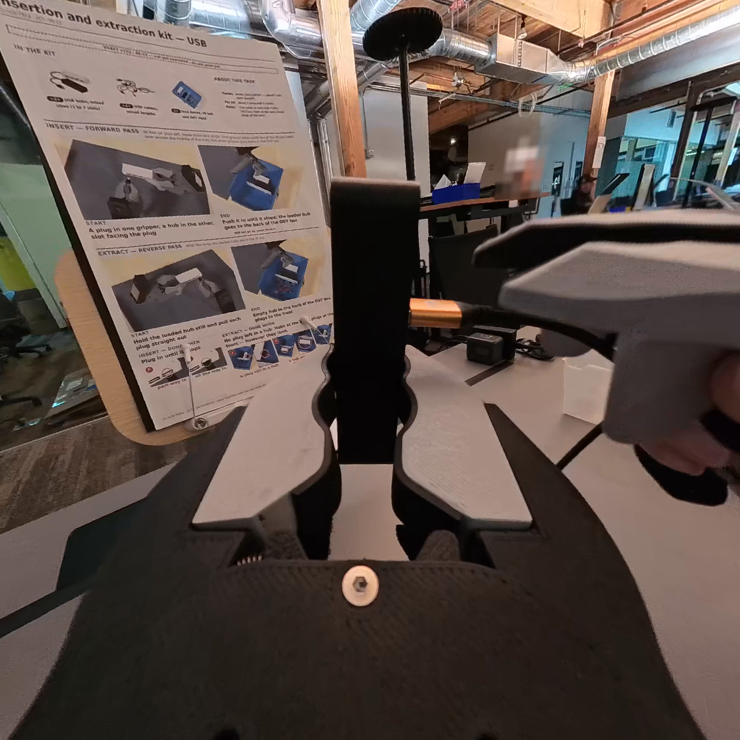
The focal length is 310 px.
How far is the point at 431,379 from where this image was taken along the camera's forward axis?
0.10m

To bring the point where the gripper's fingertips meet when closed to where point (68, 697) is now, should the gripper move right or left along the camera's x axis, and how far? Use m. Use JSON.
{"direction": "left", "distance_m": 0.041}

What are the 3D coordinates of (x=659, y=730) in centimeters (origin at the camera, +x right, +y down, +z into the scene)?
(3.7, 4.6, 3.9)

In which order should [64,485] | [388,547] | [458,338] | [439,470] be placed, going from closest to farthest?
[439,470] < [388,547] < [458,338] < [64,485]

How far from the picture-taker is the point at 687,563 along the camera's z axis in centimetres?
29.4

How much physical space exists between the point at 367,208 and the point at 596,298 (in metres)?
0.06

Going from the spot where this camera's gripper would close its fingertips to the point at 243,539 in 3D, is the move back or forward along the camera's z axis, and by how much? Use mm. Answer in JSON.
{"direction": "back", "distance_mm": 83}

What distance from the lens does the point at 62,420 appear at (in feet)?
7.60

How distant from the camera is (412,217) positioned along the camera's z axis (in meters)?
0.08

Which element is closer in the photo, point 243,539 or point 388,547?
point 243,539

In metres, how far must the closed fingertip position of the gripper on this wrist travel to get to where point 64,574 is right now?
0.47

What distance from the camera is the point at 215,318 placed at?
0.38m

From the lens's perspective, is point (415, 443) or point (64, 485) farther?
point (64, 485)

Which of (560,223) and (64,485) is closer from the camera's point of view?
(560,223)

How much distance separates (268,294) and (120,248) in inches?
6.20

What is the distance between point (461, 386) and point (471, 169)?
2.54 meters

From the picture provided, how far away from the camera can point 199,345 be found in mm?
371

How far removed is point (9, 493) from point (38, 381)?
2.33 meters

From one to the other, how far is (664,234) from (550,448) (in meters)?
0.42

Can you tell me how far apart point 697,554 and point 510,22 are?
6.09 m

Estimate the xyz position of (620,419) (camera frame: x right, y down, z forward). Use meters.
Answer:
(0.075, 0.015, 0.093)

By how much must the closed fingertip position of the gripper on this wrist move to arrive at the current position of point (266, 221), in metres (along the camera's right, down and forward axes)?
(-0.136, -0.187, 0.268)

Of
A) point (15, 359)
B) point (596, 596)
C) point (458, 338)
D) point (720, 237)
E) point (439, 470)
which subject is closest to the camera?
point (596, 596)

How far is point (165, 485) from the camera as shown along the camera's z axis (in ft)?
0.23

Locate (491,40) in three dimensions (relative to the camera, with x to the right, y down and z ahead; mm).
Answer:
(1428, -3880, 3657)

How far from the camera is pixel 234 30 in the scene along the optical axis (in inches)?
100.63

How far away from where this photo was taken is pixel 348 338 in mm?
101
